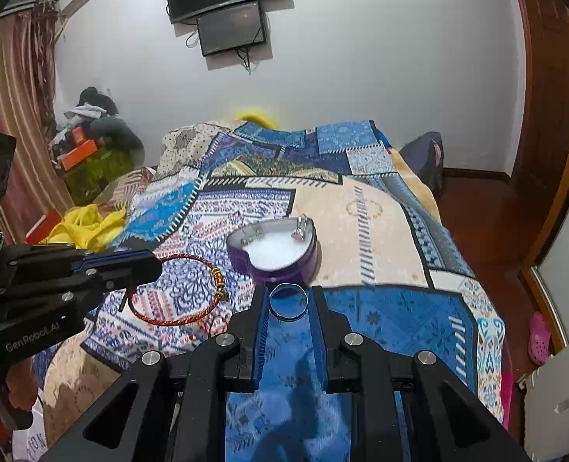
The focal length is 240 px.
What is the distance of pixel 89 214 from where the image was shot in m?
0.611

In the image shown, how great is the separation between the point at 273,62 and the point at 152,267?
1491 millimetres

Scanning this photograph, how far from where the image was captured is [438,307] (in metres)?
0.182

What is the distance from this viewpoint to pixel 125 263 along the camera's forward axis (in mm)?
121

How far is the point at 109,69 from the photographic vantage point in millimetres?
1166

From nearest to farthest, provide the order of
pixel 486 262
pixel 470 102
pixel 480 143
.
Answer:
pixel 486 262
pixel 470 102
pixel 480 143

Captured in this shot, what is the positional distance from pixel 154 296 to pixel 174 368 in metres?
0.194

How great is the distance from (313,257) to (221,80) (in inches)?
59.25

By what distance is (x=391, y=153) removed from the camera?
648 mm

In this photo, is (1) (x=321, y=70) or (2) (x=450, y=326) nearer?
(2) (x=450, y=326)

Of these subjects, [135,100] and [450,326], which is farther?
[135,100]

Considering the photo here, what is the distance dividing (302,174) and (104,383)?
1.352 feet

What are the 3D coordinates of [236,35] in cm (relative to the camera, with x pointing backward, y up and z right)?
(-103.7, 113.4, -27.6)

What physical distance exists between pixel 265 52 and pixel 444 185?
150.9 cm

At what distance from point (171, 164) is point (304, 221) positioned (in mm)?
586

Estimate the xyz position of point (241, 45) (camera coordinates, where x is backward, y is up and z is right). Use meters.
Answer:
(-1.082, 1.082, -0.250)

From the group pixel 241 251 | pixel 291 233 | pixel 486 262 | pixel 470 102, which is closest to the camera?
pixel 241 251

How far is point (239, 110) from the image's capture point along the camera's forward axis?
55.71 inches

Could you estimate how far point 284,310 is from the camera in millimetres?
210

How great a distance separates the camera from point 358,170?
2.028 feet

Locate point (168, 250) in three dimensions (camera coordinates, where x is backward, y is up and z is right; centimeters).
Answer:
(-30.8, -2.7, -16.1)

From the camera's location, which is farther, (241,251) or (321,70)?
(321,70)

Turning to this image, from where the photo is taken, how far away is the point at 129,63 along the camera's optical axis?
1.158 metres
